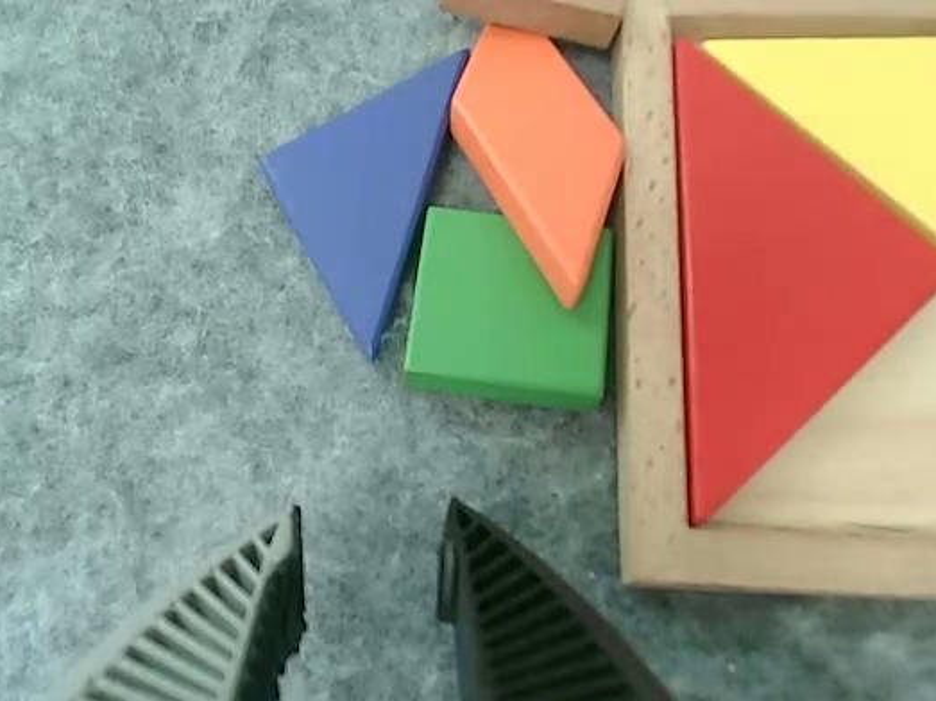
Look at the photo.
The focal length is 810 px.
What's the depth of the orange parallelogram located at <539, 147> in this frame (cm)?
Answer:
From the lens, the orange parallelogram located at <539, 147> is about 14.6cm away.
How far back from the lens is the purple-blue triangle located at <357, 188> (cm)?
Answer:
The purple-blue triangle located at <357, 188> lies at roughly 15.0cm from the camera.
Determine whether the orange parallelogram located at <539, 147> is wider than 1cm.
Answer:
yes
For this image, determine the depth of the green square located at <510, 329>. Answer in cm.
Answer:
From where the picture was taken, the green square located at <510, 329> is about 14.0cm away.
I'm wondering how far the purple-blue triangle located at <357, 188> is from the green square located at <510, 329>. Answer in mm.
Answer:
The segment joining the green square located at <510, 329> and the purple-blue triangle located at <357, 188> has a length of 39mm.
